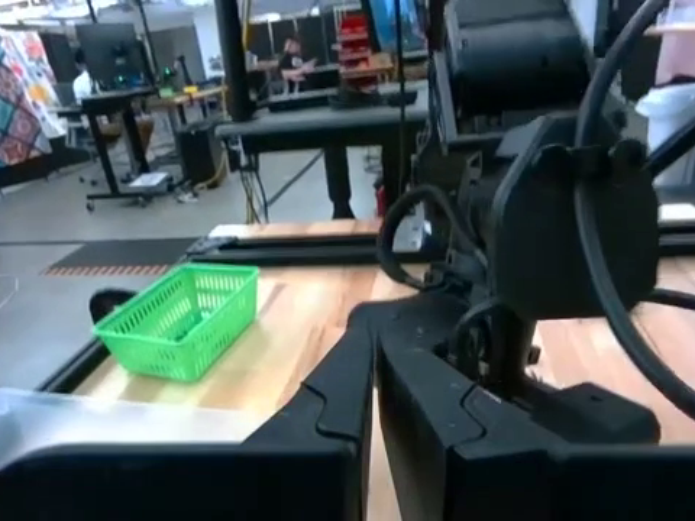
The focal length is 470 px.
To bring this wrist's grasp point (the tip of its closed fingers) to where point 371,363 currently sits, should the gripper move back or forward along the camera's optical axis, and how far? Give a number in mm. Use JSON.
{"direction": "back", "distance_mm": 24}

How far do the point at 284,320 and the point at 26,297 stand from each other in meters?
2.860

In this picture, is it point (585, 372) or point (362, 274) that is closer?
point (585, 372)

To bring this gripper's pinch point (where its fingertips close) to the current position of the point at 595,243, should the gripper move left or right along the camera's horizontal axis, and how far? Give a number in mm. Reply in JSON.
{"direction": "right", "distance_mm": 80}

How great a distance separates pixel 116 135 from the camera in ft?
14.158

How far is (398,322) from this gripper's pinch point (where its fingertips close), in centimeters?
13.4

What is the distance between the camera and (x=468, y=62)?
0.231 metres

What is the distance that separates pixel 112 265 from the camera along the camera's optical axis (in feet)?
9.824

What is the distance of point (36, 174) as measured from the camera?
17.131 ft

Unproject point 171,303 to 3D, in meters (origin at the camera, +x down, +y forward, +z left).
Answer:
(0.050, 0.539, 0.205)

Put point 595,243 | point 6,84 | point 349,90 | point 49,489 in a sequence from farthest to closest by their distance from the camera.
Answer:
1. point 6,84
2. point 349,90
3. point 595,243
4. point 49,489

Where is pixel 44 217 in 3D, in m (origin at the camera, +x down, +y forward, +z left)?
(-0.393, 4.189, 2.790)

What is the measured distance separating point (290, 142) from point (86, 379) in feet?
2.127

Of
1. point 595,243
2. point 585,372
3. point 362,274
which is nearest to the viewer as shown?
point 595,243

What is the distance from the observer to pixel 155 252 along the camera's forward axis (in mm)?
3119

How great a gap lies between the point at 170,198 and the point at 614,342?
4.301 m

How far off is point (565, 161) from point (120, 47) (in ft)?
14.248

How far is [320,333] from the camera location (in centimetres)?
49.9

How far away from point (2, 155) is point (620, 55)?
6.267m

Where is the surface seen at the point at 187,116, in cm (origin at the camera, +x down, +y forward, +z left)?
(-153.4, 493.6, 170.6)

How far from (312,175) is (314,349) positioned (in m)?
3.817

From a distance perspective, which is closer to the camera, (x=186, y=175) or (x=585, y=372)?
(x=585, y=372)

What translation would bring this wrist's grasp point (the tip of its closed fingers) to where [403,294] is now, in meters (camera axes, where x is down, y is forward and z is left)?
(0.020, 0.445, -0.059)

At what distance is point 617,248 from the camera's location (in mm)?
172

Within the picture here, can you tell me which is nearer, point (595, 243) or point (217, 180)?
point (595, 243)

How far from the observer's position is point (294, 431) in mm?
60

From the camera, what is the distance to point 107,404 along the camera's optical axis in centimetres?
32.3
